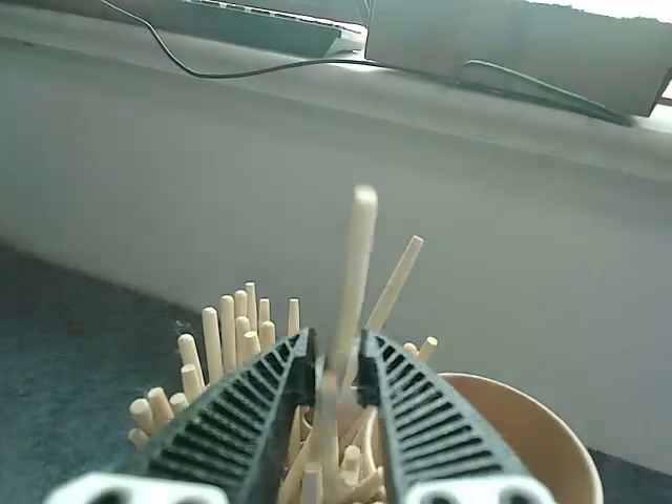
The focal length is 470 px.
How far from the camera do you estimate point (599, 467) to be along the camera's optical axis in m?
0.388

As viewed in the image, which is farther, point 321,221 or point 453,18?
point 321,221

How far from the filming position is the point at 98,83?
43.1 cm

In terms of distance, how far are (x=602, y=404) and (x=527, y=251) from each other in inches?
5.72

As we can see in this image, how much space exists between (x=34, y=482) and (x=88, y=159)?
299 mm

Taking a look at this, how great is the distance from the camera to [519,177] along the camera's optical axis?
0.336m

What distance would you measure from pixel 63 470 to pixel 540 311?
1.183ft

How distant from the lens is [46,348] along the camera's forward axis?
1.388 ft

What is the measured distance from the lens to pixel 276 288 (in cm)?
45.4

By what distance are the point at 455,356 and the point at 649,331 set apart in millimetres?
147

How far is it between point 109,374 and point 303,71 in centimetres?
29.6

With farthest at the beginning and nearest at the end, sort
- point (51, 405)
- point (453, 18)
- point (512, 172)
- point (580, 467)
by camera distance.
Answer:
1. point (51, 405)
2. point (512, 172)
3. point (453, 18)
4. point (580, 467)

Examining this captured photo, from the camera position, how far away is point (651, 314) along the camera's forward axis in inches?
13.46

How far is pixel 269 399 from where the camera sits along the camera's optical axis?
3.97 inches

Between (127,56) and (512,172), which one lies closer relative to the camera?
(512,172)

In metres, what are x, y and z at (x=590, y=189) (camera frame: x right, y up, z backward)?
(0.164, 0.042, -0.321)

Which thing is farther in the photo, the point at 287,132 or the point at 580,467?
the point at 287,132

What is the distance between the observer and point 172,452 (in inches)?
3.20

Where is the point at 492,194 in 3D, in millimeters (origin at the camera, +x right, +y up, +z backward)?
(106, 42, -347)

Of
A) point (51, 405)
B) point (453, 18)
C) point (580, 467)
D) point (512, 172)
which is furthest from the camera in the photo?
point (51, 405)

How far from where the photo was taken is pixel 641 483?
37.8 centimetres

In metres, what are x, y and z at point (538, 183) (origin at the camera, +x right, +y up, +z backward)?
(0.133, 0.048, -0.332)

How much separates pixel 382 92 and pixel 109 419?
0.315 m
